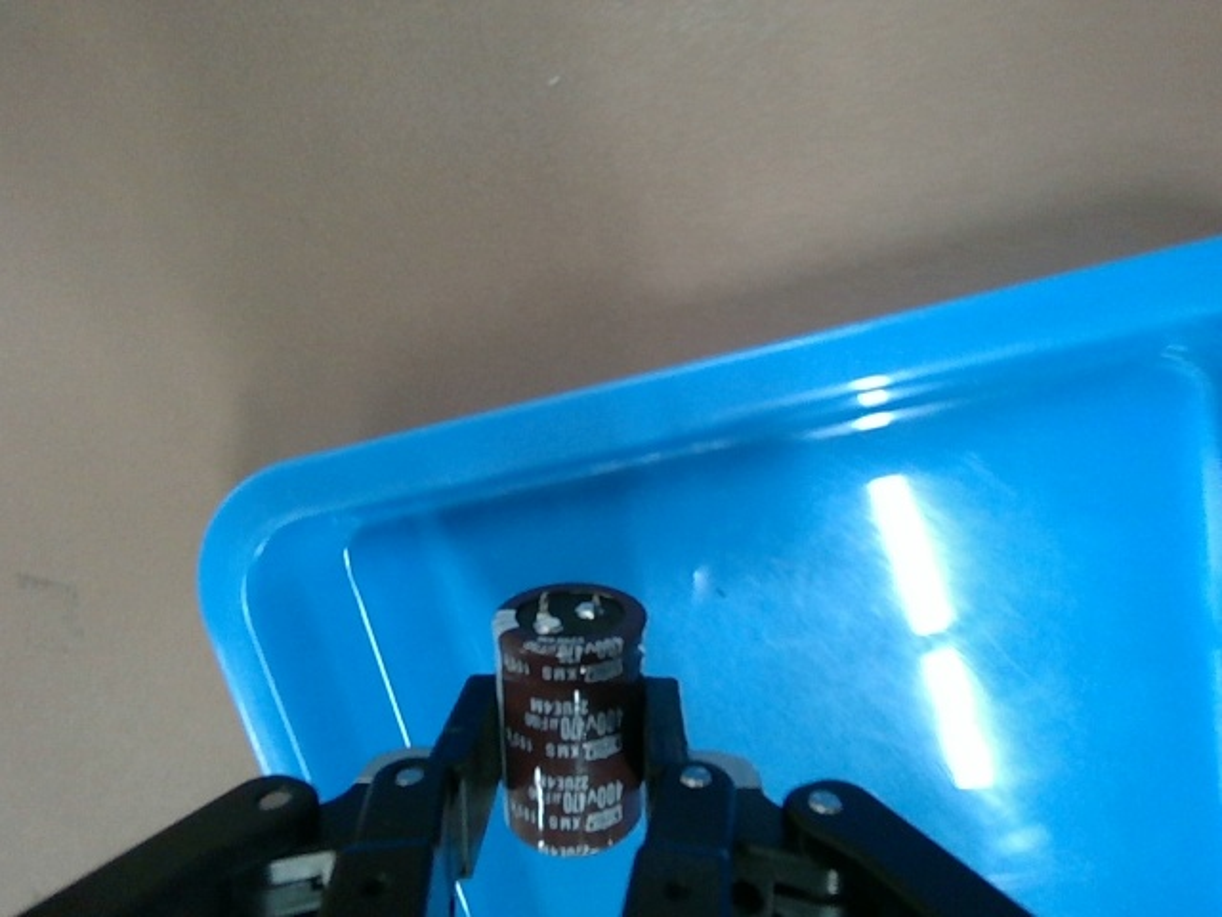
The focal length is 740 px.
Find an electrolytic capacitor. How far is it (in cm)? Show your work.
Pixel: (568, 717)
Endpoints: (569, 585), (569, 854)
Size in pixels = 854 - 585 = 269 px
Physical size ≈ 5.1 cm
Depth = focal length × physical size / size in pixels = 740 × 5.1 / 269 = 14.0 cm
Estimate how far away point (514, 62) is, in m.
0.169
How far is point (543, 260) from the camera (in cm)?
17.9
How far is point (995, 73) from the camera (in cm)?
15.7
